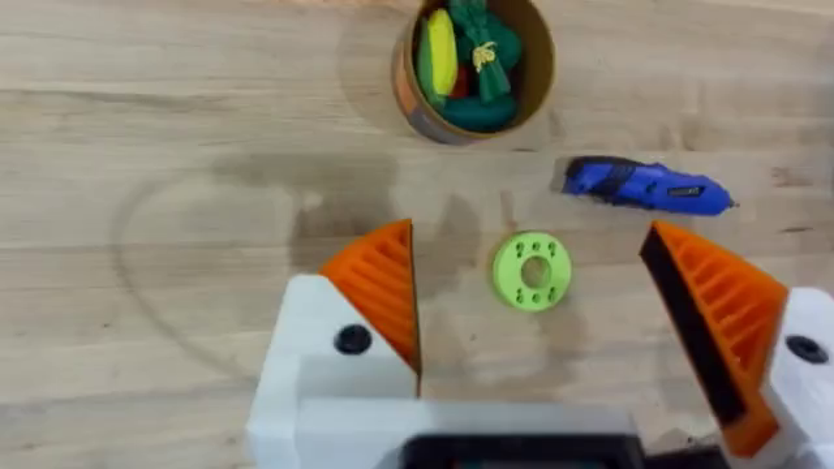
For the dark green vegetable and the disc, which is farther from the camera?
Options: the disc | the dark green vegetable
the disc
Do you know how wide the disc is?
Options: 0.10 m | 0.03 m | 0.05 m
0.10 m
